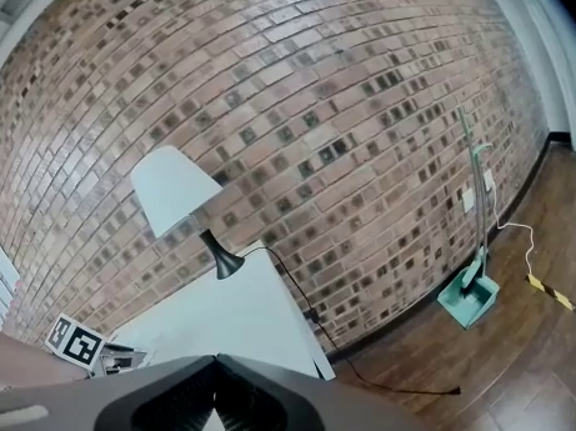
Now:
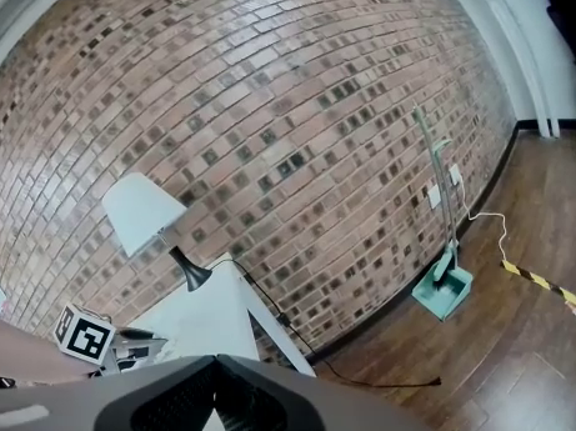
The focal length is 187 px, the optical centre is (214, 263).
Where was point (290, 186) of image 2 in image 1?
[330, 174]
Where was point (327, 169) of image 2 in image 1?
[369, 160]
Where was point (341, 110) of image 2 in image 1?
[385, 100]
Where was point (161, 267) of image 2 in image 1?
[187, 252]
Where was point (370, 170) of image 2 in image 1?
[410, 166]
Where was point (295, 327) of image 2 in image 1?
[321, 324]
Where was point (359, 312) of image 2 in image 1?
[385, 313]
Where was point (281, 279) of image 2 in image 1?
[313, 272]
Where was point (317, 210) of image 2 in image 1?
[357, 202]
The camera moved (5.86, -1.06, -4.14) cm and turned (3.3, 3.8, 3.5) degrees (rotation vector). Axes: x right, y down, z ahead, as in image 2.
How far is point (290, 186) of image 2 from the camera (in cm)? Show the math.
Same point in image 1: (330, 174)
Lens distortion: too large to triangulate
Depth: about 58.4 cm
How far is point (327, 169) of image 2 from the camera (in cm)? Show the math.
Same point in image 1: (369, 160)
Lens distortion: too large to triangulate
Depth: about 55.6 cm
